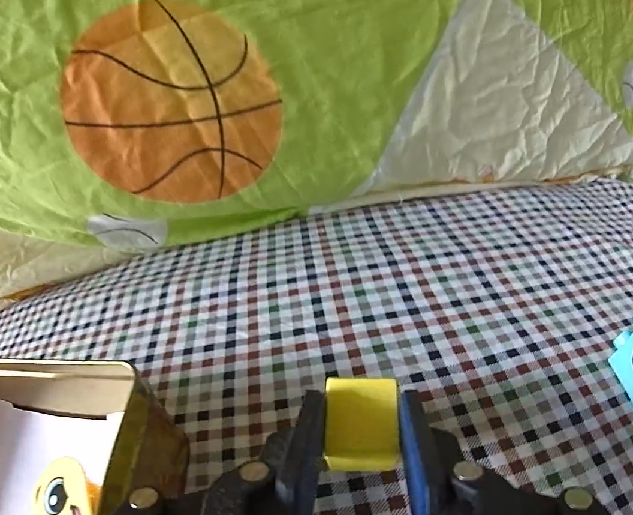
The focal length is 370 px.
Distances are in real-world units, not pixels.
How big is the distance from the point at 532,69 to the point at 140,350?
0.383 metres

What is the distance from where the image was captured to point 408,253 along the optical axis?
257mm

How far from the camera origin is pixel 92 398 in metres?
0.148

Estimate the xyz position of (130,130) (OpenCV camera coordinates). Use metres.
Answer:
(-0.129, -0.090, 0.220)

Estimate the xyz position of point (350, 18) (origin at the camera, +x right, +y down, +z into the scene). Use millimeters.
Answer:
(18, -169, 218)

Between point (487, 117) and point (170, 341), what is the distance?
0.303 meters

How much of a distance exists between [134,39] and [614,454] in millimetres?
356

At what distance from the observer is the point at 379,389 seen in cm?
11.5

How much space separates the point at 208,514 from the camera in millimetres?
58

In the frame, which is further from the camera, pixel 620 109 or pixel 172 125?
pixel 620 109

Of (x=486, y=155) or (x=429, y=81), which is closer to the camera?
(x=429, y=81)

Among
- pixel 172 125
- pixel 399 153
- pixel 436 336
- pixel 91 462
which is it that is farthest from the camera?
pixel 399 153

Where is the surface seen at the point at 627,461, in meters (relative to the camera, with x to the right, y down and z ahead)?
(0.141, 0.088, 0.101)

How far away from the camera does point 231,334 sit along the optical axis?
21.6cm

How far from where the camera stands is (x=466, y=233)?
27.4 cm

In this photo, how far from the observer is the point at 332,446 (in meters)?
0.106

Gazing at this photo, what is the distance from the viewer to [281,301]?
23.3 cm

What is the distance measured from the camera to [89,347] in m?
0.222

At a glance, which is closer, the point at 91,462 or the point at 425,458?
the point at 425,458

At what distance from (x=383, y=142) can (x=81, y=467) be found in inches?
10.96

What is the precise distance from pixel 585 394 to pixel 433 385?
0.082 m

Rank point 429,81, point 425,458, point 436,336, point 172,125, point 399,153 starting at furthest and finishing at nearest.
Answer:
point 399,153 > point 429,81 > point 172,125 > point 436,336 > point 425,458

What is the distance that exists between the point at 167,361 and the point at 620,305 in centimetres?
29.8
